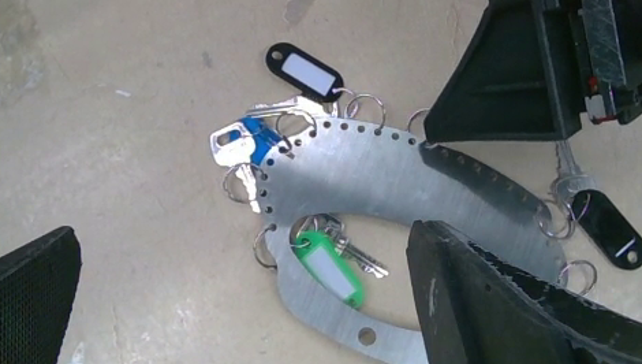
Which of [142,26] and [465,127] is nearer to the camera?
[465,127]

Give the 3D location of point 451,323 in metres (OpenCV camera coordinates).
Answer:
(0.025, 0.028, 0.120)

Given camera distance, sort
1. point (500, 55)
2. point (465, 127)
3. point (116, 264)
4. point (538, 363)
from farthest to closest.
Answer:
point (116, 264) > point (465, 127) > point (500, 55) > point (538, 363)

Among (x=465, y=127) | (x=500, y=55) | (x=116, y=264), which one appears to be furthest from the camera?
(x=116, y=264)

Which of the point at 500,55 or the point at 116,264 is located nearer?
the point at 500,55

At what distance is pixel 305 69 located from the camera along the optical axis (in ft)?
1.095

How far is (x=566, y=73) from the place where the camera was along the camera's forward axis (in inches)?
9.31

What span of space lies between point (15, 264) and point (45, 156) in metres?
0.245

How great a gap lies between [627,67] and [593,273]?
14.4cm

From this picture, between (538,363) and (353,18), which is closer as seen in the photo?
(538,363)

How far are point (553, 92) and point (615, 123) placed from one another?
127mm

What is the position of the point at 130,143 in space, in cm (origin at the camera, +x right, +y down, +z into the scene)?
(-11.1, -2.3, 33.3)

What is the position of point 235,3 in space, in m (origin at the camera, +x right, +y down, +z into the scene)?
(-0.052, -0.107, 0.344)

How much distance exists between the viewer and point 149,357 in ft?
1.053

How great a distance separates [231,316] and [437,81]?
6.94 inches

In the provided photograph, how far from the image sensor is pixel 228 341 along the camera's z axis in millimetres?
323

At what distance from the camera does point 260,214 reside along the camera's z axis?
331 millimetres

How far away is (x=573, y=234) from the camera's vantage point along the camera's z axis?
1.091ft

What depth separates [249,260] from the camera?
0.328 metres

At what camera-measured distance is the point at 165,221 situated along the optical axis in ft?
1.079

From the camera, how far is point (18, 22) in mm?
340

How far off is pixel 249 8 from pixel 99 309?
0.632 ft

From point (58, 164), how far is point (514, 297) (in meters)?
0.298
